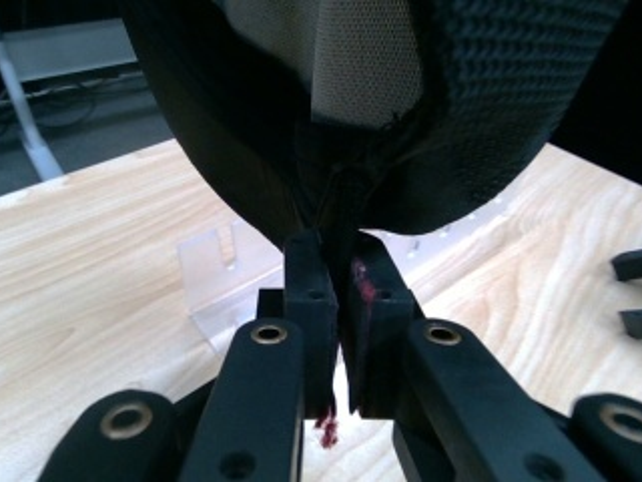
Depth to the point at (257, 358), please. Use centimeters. 6.7 cm
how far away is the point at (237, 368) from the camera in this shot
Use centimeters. 6.5 cm
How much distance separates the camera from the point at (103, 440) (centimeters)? 5.3 cm
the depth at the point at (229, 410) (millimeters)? 57 mm
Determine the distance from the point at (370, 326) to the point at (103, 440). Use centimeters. 4.9 cm
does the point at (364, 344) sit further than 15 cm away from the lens No
